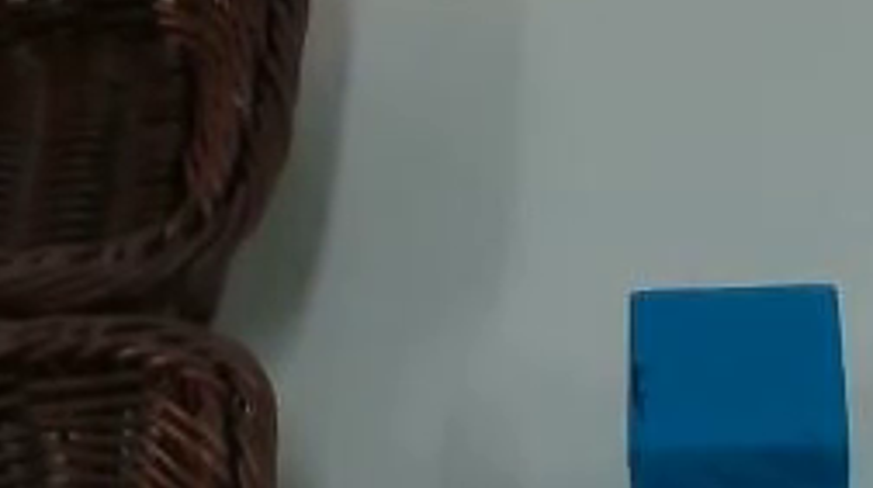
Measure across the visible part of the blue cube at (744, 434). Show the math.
Actual size ≈ 4.8 cm
Edge pixels: (628, 434), (850, 434)
Size in pixels = 850 - 628 = 222 px
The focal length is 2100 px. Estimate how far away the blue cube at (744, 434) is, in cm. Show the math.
Depth = focal length * actual size / size in pixels = 2100 * 4.8 / 222 = 45.4 cm
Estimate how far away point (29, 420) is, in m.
0.47
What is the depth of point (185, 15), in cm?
60.3
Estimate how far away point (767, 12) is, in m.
0.62
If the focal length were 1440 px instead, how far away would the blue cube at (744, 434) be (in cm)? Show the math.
Depth = focal length * actual size / size in pixels = 1440 * 4.8 / 222 = 31.1 cm
